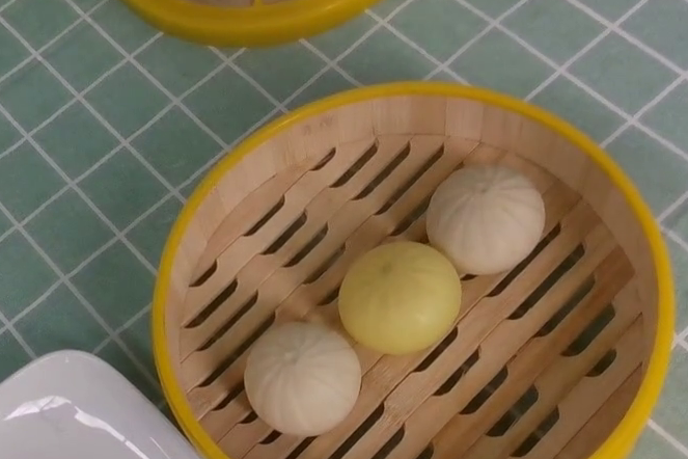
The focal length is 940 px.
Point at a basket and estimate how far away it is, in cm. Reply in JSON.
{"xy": [487, 433], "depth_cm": 42.0}
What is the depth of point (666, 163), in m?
0.483
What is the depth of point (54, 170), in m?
0.559
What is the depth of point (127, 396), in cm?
46.0
